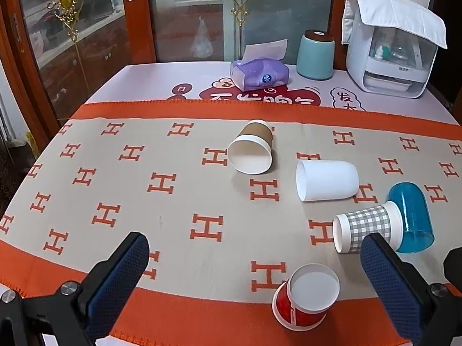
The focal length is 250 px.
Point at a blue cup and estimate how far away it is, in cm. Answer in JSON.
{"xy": [406, 195], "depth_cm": 33.4}
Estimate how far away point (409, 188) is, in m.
0.345
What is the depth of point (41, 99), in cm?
91.8
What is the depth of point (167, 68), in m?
0.761
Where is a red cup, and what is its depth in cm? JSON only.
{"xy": [304, 299], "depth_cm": 21.8}
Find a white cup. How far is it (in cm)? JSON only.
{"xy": [319, 179], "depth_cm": 36.3}
